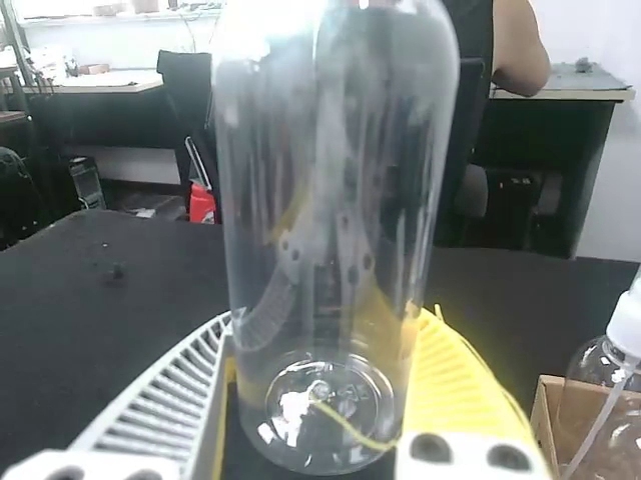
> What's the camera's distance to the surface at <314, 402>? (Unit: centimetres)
9.6
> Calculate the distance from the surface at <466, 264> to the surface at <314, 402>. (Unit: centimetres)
36.3
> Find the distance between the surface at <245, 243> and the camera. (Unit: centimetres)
8.6
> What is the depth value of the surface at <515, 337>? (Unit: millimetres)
336
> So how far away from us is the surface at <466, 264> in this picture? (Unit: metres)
0.428
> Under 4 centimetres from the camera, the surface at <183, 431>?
no
